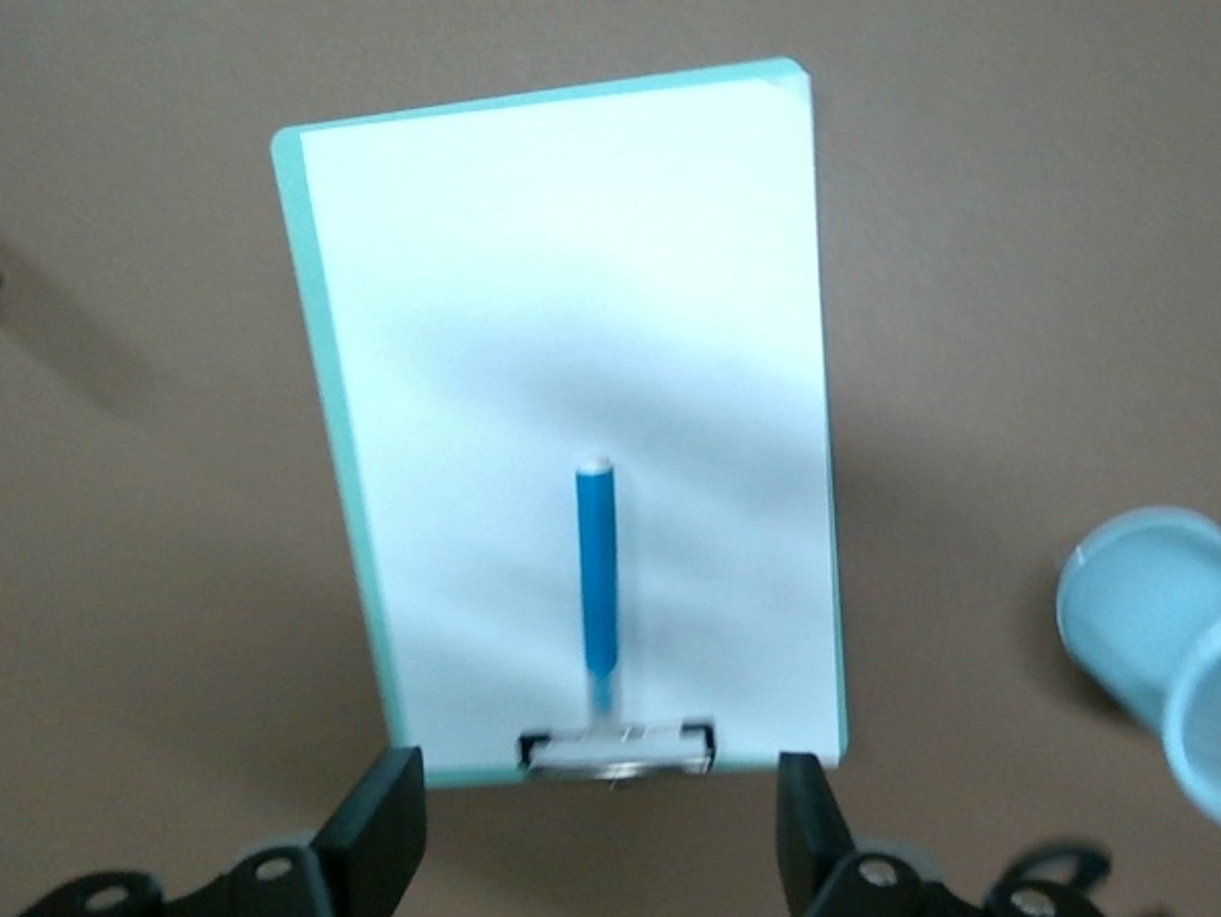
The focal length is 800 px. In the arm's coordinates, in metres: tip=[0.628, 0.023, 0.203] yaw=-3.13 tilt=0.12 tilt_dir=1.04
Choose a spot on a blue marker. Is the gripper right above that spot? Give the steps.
Blue marker: at (597, 504)
Going straight down, the gripper lands at: (657, 533)
Offset right in the image ≈ -0.026 m
Offset up in the image ≈ 0.014 m
Image right, in the arm's axes = (cos(yaw), sin(yaw)) = (cos(-3.13), sin(-3.13)) = (-1.000, -0.012)
Image up, in the arm's axes = (-sin(yaw), cos(yaw)) = (0.012, -1.000)
Move = offset right · image right + offset up · image up = -0.026 · (-1.000, -0.012) + 0.014 · (0.012, -1.000) = (0.026, -0.014) m
Target = tip + move = (0.628, 0.023) + (0.026, -0.014) = (0.654, 0.009) m
Length of the move = √(0.026² + (-0.014)²) = 0.030 m
Lined up (within 0.02 m)? 0.030 ≥ 0.02, so no
